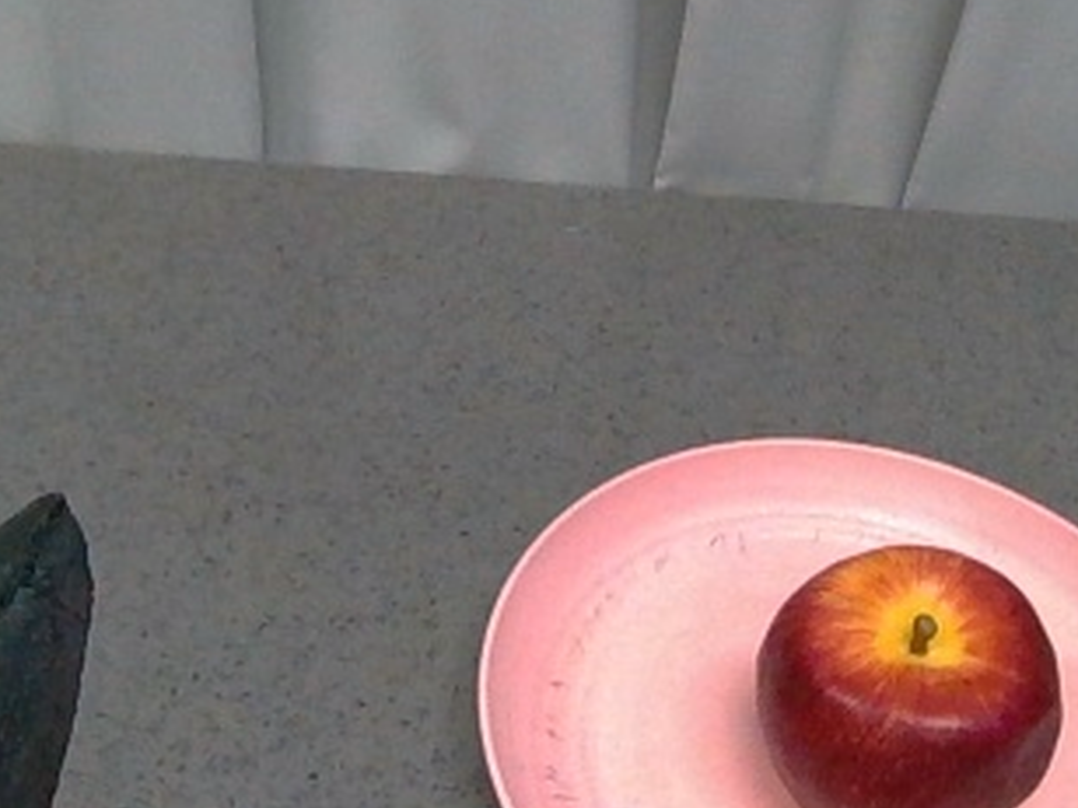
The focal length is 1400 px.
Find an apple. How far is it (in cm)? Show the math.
Location: (904, 669)
Edges: (773, 764), (1043, 630)
Span in pixels = sqrt((1043 - 773)^2 + (764 - 630)^2) = 301 px
Actual span: about 8.0 cm
Distance = focal length * actual span / span in pixels = 1400 * 8.0 / 301 = 37.2 cm
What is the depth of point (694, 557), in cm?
47.8
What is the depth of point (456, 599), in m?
0.473
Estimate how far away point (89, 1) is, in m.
0.683
